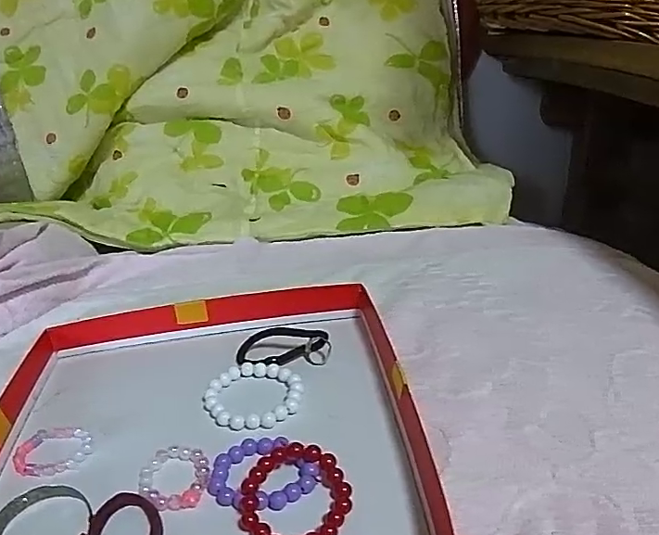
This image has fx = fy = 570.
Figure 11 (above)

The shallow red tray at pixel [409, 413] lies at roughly 31.6 cm from the camera.
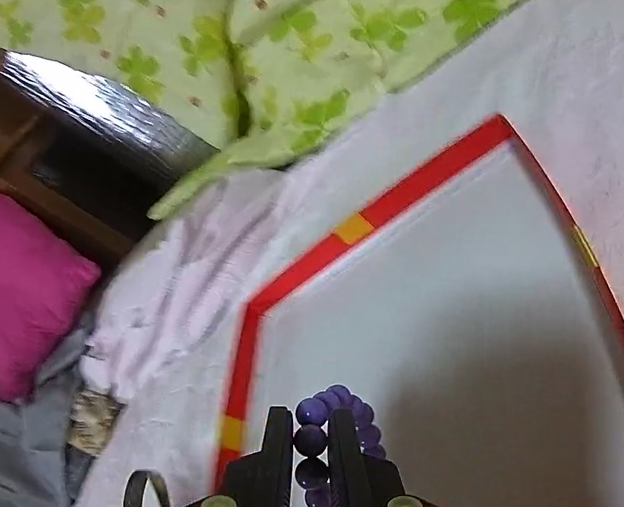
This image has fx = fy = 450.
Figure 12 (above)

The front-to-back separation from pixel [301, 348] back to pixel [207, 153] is 65.5 cm.
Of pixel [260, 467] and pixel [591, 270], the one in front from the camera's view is pixel [260, 467].
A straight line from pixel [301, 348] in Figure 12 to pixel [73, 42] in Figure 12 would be 82.1 cm long.
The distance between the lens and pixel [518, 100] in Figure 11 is 102.8 cm.
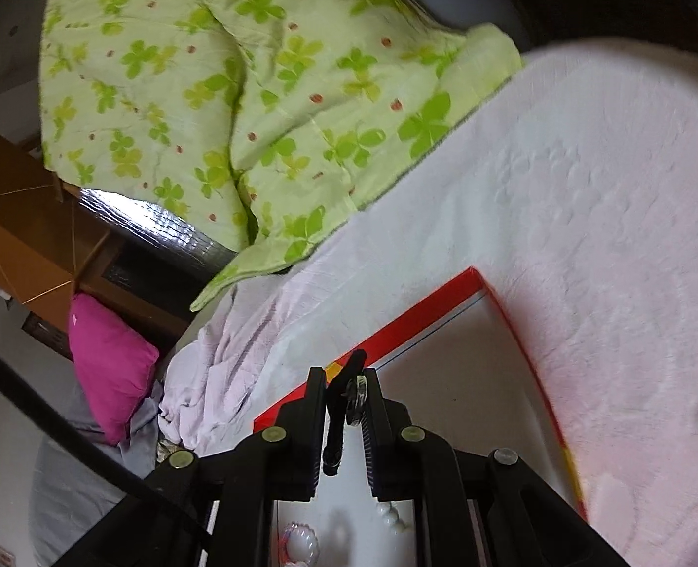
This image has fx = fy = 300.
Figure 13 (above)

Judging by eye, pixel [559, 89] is 20.8 cm from the camera.
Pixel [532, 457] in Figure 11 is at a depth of 31.0 cm.
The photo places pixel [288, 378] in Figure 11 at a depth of 37.2 cm.
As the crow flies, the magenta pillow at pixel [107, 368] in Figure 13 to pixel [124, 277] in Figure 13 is 30.3 cm.
